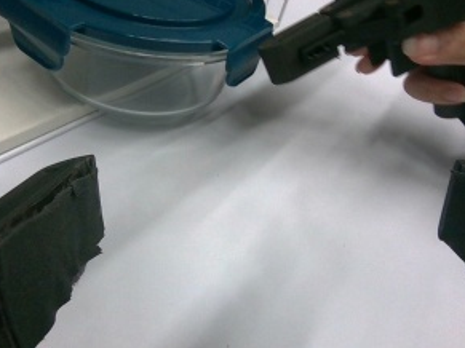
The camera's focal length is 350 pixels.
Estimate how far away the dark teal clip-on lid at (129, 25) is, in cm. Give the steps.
Physical size ≈ 14.8 cm
Edges: (10, 25), (270, 25)
Size in pixels = 270 - 10 = 260 px
Depth = focal length · physical size / size in pixels = 350 · 14.8 / 260 = 19.9 cm
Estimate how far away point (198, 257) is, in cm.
18.5
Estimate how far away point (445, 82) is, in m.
0.222
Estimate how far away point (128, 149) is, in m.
0.222
